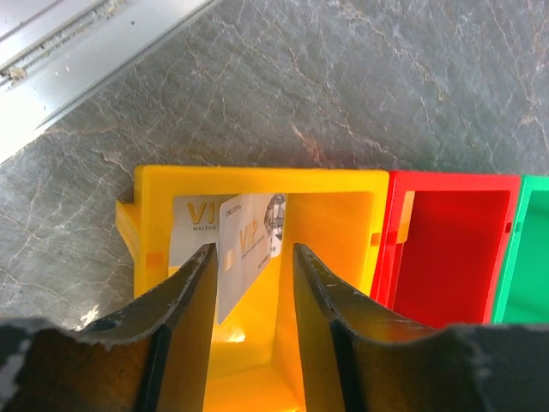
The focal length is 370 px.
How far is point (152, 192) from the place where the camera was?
12.9 cm

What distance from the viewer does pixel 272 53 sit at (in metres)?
0.225

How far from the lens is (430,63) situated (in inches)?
11.53

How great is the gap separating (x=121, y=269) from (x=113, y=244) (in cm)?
1.6

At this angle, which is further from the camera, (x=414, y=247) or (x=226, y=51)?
(x=414, y=247)

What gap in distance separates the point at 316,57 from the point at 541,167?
318mm

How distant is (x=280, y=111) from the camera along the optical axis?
0.236 metres

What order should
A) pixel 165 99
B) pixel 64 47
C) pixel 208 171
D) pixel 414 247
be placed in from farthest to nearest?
pixel 414 247
pixel 165 99
pixel 64 47
pixel 208 171

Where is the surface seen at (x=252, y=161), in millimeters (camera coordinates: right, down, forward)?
(-14, -28, 233)

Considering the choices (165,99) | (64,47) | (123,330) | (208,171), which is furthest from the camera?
(165,99)

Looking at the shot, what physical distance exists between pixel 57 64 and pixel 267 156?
0.405 ft

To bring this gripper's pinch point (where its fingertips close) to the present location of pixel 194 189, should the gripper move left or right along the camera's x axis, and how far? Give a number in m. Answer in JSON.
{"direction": "left", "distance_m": 0.022}

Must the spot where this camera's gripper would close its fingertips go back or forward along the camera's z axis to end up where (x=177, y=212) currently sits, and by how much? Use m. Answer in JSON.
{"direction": "forward", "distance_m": 0.049}

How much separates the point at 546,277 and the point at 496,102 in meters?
0.163

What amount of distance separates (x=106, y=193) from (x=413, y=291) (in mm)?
249

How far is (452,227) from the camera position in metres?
0.280

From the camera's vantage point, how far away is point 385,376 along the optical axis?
5.0 centimetres

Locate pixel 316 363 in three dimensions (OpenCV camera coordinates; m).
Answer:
(0.011, 0.040, 0.093)

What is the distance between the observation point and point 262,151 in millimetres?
235

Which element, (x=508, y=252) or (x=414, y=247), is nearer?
(x=508, y=252)

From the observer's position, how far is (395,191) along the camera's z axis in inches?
7.45

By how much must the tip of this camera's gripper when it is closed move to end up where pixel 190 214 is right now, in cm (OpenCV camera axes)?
(-3.9, -1.5, 5.4)

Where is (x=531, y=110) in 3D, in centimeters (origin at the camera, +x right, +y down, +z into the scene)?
(25.5, -9.5, 37.7)

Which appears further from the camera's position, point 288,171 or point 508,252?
point 508,252

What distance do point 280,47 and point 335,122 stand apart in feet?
0.208

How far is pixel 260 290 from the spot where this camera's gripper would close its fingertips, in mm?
111

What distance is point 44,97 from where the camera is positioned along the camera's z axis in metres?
0.172
